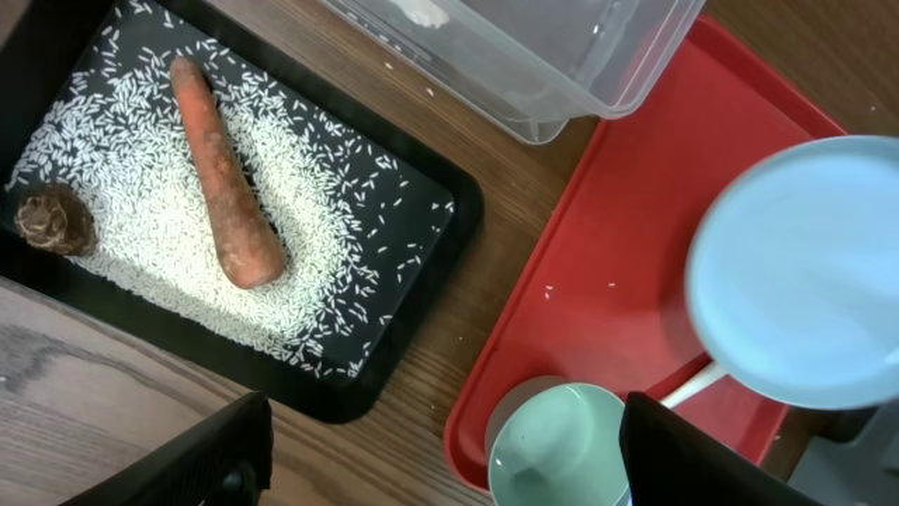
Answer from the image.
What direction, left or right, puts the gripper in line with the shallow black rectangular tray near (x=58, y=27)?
left
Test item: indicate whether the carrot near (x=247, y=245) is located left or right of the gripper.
left
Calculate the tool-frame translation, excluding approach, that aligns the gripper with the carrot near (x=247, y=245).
left by 12.0cm; down by 4.2cm
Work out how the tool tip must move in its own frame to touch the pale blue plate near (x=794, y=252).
right by 24.8cm; down by 6.9cm; forward by 22.3cm
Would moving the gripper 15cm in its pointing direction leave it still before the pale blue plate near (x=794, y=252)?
yep
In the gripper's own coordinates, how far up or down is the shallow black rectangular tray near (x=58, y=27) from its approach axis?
up by 7.5cm
